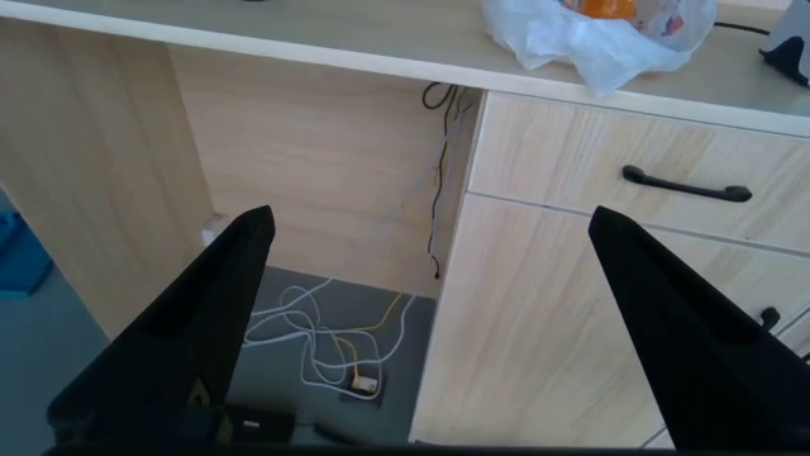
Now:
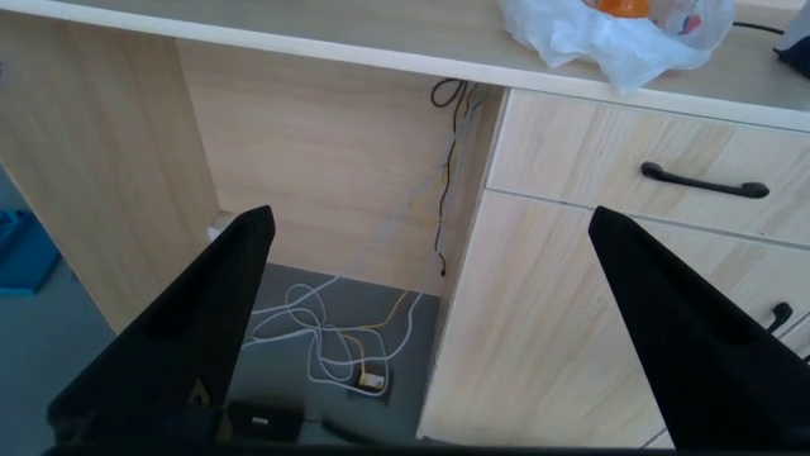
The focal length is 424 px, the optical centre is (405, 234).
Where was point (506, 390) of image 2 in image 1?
[497, 394]
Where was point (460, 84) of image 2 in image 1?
[450, 86]
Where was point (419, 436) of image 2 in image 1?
[411, 440]
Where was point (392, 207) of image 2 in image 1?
[386, 209]
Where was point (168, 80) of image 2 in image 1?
[160, 83]
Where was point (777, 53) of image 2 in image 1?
[763, 55]
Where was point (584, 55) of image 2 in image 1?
[560, 57]
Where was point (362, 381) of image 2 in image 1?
[355, 384]
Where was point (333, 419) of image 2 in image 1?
[325, 423]
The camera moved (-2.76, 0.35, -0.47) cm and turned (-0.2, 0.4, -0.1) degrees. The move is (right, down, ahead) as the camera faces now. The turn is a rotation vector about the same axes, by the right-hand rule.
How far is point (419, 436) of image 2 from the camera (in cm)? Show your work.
In image 1: (411, 440)
Lens distortion: small
Without the rotation = (411, 440) rotated by (0.2, -0.4, 0.1) degrees = (408, 438)
Parallax in x = 408 - 419 = -11 px
Pixels from centre = 408 - 405 = 3 px
Depth = (focal length * move right - pixels from centre * move ahead) / parallax = (424 * (-2.76) - 3 * (-0.47)) / (-11) = (-1170.24 - (-1.41)) / (-11) = -1168.83 / (-11) = 106.3 cm
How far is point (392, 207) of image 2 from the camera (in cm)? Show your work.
In image 1: (386, 209)
Lens distortion: small
Without the rotation = (386, 209) rotated by (0.2, -0.4, 0.1) degrees = (383, 207)
Parallax in x = 383 - 392 = -9 px, too small to triangulate
Estimated depth: about 121.7 cm
